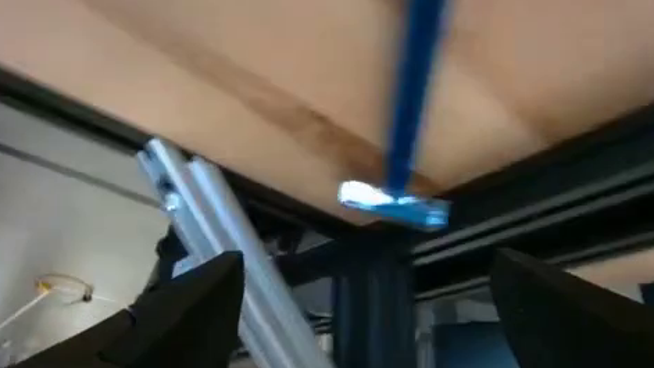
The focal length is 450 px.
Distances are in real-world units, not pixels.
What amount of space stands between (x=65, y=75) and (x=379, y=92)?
10.8 cm

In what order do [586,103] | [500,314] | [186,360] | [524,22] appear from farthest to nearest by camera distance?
[586,103], [524,22], [500,314], [186,360]

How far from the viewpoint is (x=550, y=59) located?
13.9 cm

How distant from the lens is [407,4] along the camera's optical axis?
126mm

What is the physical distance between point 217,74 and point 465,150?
9.9 cm

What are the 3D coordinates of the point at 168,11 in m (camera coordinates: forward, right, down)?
(0.134, -0.046, -0.050)

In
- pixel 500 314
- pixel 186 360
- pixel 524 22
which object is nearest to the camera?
pixel 186 360

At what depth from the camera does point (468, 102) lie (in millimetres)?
158

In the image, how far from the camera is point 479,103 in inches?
6.23

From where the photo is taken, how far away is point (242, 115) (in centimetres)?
17.2

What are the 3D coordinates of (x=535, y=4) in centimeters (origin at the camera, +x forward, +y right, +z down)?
(12.4, 5.7, -4.9)

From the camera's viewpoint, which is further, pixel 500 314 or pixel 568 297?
pixel 500 314

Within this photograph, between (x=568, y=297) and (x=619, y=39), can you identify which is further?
(x=619, y=39)

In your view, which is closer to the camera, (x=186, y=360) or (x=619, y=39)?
(x=186, y=360)

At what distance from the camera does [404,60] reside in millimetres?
144

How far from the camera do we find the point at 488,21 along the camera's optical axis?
12.9cm

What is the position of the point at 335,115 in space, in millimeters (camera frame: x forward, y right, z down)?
(169, 3, -25)

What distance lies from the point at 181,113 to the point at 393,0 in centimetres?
8.9

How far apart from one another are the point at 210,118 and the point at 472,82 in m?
0.096

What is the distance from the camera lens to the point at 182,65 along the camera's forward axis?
15.2 cm

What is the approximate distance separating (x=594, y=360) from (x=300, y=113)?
0.409 feet

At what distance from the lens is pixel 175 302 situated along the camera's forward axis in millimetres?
77
